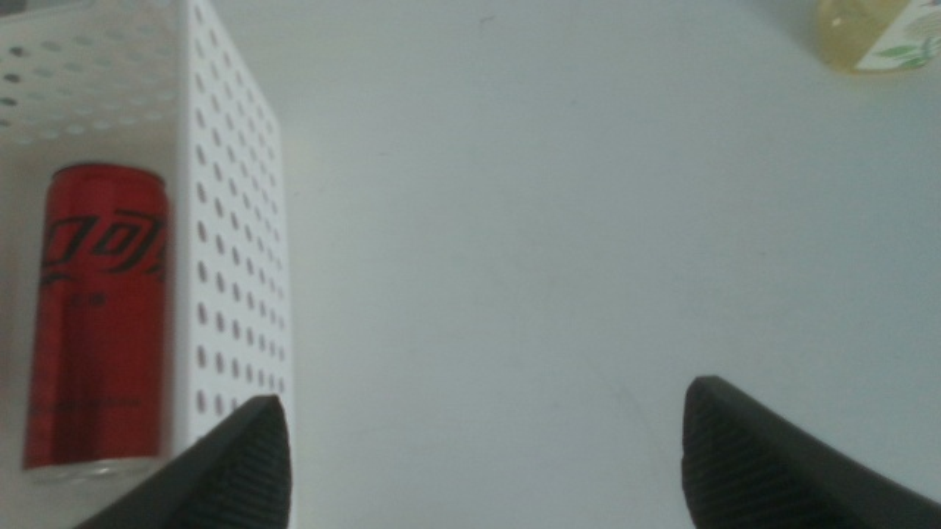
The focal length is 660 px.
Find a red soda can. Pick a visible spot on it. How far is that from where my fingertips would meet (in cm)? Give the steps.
Where the fingertips would meet: pixel (491, 438), depth ≈ 11.9 cm
Red soda can: pixel (102, 315), depth ≈ 29.7 cm
Ahead = object depth - fingertip depth = 29.7 - 11.9 = 17.8 cm
Right of the fingertips ≈ -16.7 cm
Down from the fingertips ≈ -0.9 cm
Distance = sqrt(ahead^2 + right^2 + down^2) = sqrt(17.8^2 + (-16.7)^2 + (-0.9)^2) = 24.4 cm
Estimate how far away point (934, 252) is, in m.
0.339
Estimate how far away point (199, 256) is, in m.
0.230
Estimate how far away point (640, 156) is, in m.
0.368
